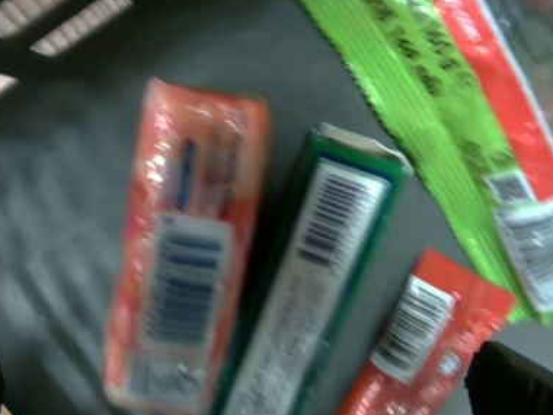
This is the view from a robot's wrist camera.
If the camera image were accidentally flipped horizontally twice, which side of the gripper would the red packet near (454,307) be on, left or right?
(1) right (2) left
(1)
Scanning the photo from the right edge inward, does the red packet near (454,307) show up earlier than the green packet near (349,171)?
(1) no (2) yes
(2)
